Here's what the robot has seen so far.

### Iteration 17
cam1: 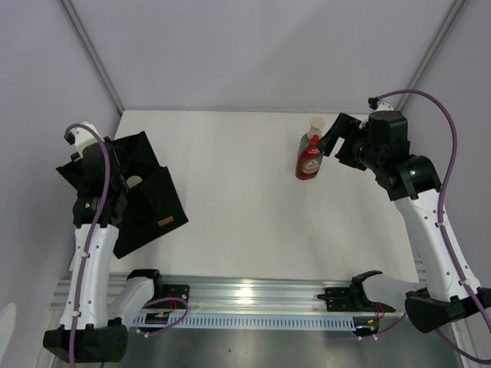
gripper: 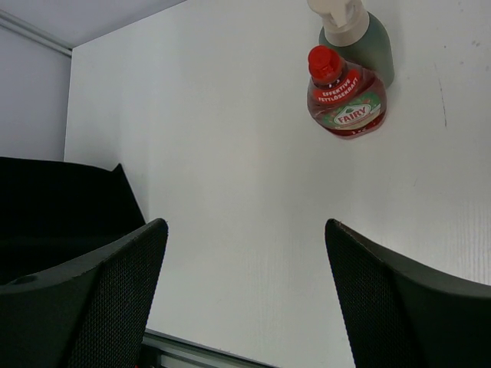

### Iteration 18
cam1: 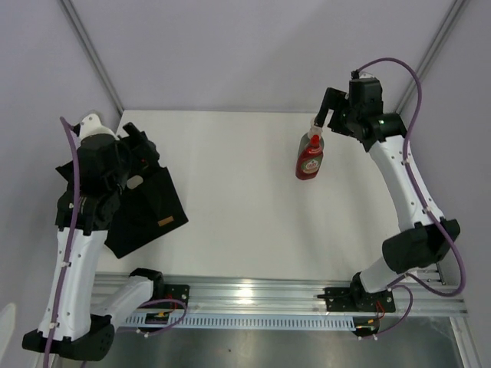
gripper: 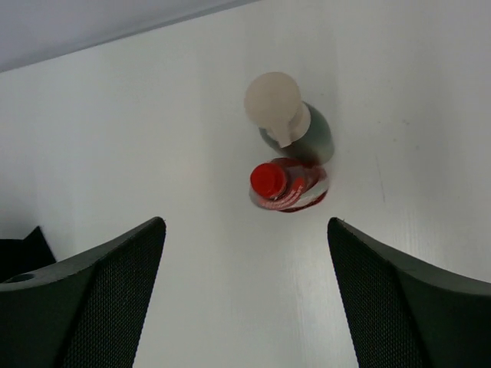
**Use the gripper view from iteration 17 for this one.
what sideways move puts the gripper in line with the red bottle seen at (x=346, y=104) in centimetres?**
right: 11.1

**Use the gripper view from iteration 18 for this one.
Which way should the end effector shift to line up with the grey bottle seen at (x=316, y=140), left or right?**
right

